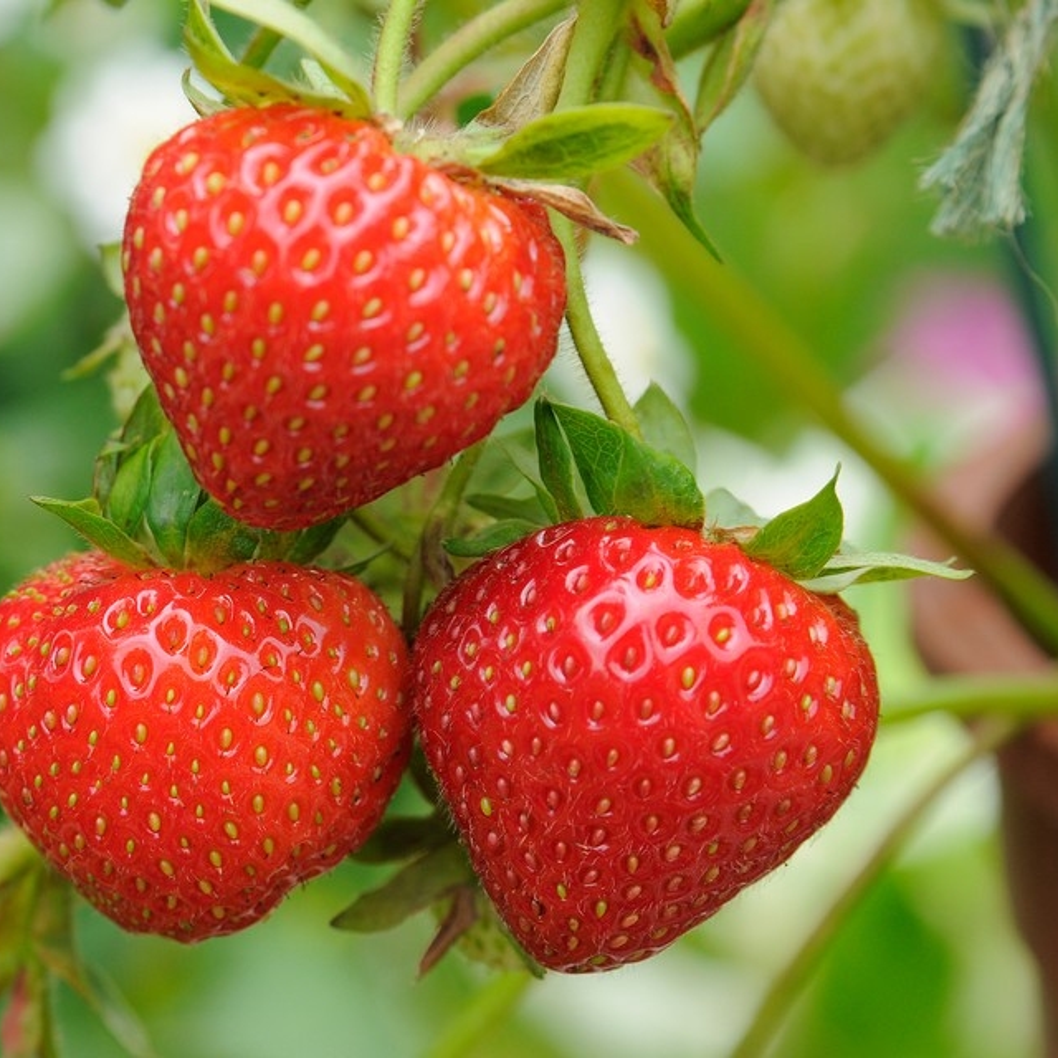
### Find the distance between the ripe red strawberry located at (633, 729) and the camera. Measure in mm.
210

### Give an estimate of the overall length of the green calyx located at (673, 496). Measure in mm.
38

### How wide is the ripe red strawberry located at (633, 729) where the fingers would close on it? Measure in mm.
33

### The fruit cluster width? Measure in mm.
67

### Say the depth of the fruit cluster. Measure in mm.
219

